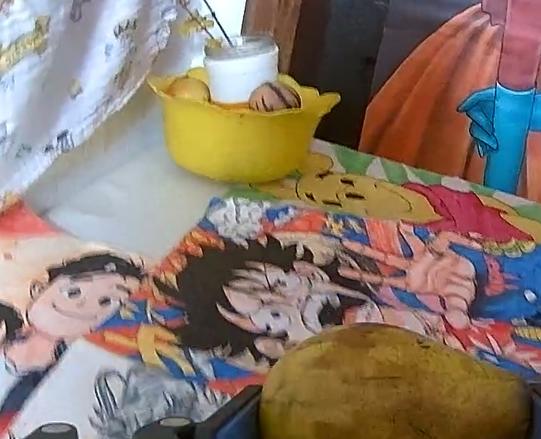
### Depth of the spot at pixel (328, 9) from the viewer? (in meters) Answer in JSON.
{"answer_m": 0.898}

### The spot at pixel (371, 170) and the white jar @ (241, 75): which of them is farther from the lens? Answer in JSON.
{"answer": "spot at pixel (371, 170)"}

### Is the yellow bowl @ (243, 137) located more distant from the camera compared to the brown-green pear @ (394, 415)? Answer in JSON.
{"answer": true}

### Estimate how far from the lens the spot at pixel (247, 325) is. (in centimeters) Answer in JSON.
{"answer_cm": 38.1}

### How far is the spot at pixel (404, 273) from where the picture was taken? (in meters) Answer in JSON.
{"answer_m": 0.463}

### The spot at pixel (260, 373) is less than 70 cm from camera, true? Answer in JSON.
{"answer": true}

